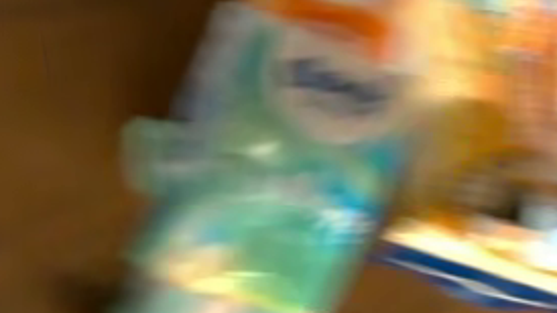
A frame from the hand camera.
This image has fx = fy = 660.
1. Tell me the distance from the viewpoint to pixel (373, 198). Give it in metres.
0.173
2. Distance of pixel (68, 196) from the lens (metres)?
0.228
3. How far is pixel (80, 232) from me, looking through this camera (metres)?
0.226
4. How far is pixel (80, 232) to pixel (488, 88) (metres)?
0.146
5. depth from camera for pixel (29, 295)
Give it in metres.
0.219
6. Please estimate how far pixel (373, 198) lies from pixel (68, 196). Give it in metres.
0.111
